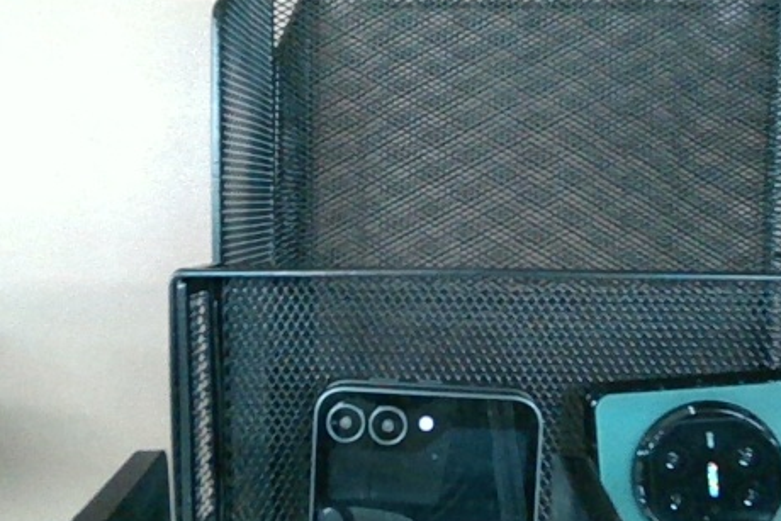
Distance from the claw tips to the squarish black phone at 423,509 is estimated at 57 mm.
